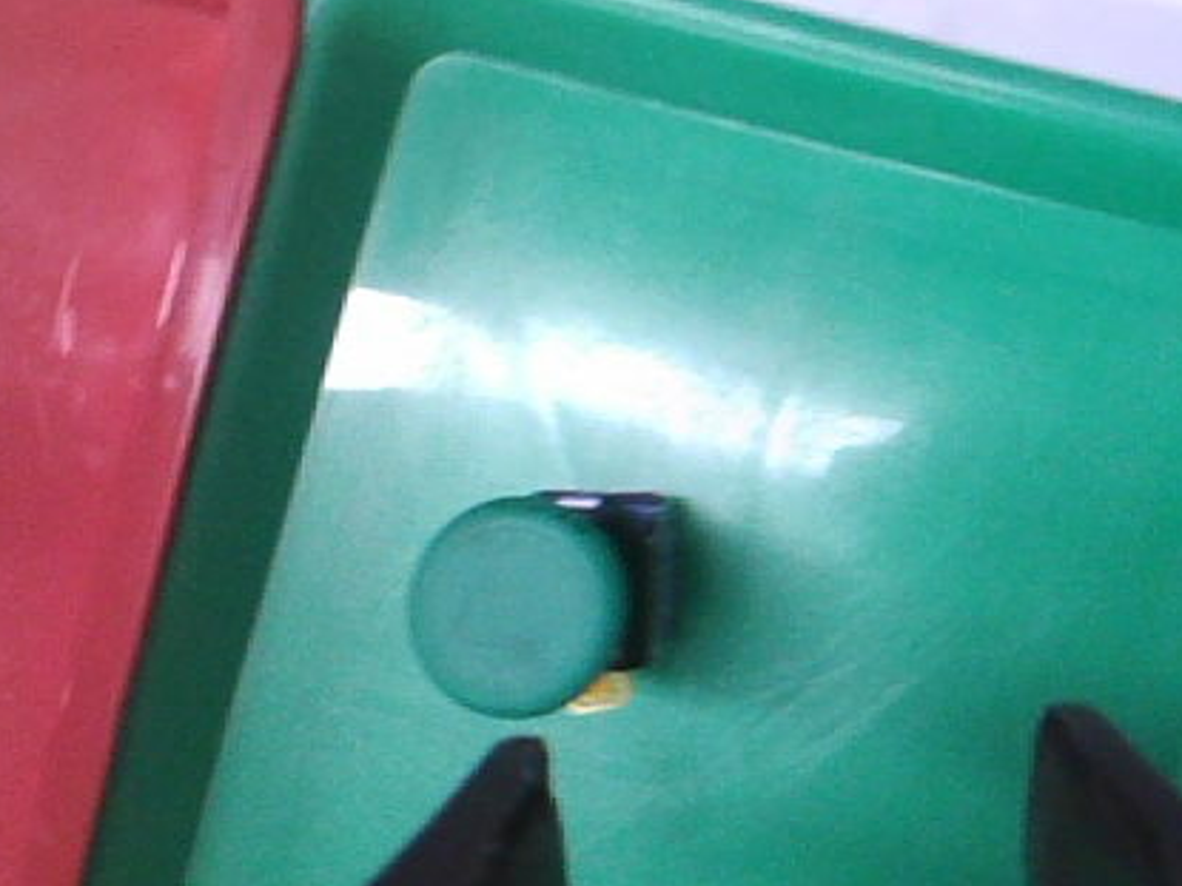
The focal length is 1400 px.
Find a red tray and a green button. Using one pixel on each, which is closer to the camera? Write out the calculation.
Red tray: pixel (84, 7), depth ≈ 32.9 cm
Green button: pixel (519, 599), depth ≈ 23.5 cm
Depths: 23.5 < 32.9
Closer to the camera: green button
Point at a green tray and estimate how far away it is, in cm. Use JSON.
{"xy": [1021, 377], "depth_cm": 30.8}
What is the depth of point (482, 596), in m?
0.235
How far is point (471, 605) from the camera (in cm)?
23.5
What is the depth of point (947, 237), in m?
0.311
